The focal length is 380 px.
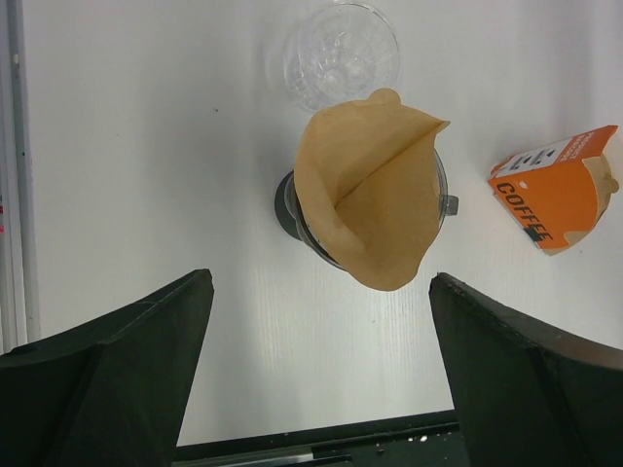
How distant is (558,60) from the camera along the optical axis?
51.2cm

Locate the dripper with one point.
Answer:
[289, 206]

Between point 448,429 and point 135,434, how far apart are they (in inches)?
19.88

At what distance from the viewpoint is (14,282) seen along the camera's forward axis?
0.39 metres

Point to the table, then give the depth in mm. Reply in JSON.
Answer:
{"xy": [146, 146], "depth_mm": 412}

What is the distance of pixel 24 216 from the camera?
39.4cm

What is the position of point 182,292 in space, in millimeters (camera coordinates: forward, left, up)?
(120, 42, -18)

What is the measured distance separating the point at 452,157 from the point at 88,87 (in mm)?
428

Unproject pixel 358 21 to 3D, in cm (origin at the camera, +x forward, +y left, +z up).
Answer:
(45.4, -5.1, 25.5)

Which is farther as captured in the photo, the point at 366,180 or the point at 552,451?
the point at 366,180

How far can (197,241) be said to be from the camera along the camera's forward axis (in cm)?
42.5

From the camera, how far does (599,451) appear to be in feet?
0.20

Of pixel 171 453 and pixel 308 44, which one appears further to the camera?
pixel 308 44

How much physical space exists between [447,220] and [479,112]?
14.7 cm

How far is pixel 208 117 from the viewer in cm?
42.4

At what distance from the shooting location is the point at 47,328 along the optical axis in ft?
1.30

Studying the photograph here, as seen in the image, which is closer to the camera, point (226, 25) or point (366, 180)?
point (366, 180)

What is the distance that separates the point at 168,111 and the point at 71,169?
11.9 centimetres

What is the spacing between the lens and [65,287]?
1.313 feet
